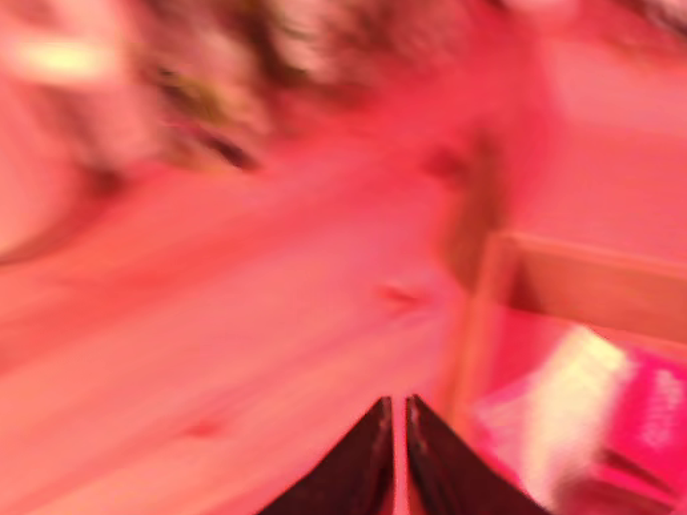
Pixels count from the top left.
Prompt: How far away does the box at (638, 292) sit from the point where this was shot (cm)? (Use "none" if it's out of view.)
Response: 34.9

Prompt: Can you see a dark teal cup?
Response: No.

